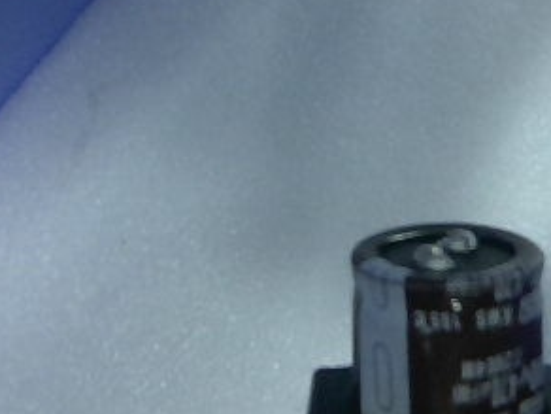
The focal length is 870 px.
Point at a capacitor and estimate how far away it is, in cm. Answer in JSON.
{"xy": [450, 337], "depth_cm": 13.3}
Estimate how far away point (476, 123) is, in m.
0.226
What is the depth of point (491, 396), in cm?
13.3
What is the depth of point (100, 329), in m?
0.229
